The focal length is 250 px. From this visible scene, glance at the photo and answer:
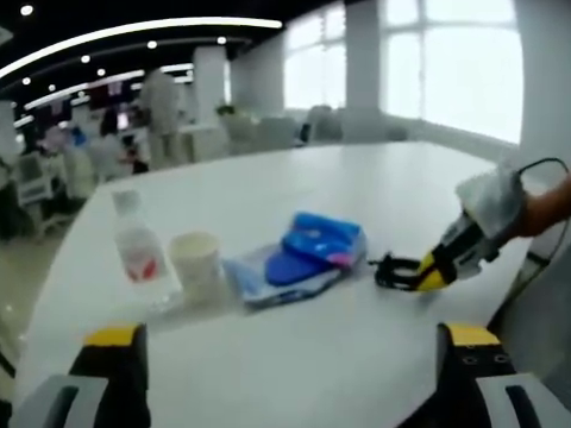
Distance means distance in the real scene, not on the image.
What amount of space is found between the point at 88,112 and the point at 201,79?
10.415 ft

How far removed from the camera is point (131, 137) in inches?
112.22

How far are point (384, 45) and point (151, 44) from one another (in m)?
4.41

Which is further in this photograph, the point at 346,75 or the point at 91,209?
the point at 346,75

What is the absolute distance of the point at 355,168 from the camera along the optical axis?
988mm

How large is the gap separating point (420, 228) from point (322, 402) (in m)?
0.44

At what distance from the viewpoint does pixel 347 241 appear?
15.55 inches

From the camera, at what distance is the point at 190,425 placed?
0.538ft

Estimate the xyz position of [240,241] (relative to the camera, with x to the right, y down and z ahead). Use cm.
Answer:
(-8.7, 5.4, 48.3)

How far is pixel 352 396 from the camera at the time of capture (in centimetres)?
19.7

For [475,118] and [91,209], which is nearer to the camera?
[91,209]

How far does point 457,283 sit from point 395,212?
0.938 ft

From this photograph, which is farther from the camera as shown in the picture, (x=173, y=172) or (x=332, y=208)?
(x=173, y=172)

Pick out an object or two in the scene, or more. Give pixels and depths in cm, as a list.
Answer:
- paper cup [195, 262]: 29.3 cm

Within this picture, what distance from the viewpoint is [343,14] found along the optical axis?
282.7 centimetres

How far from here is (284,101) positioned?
14.774 feet

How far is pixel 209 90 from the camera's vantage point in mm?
5154

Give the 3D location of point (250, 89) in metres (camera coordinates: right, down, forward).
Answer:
(-0.832, -2.952, 5.445)
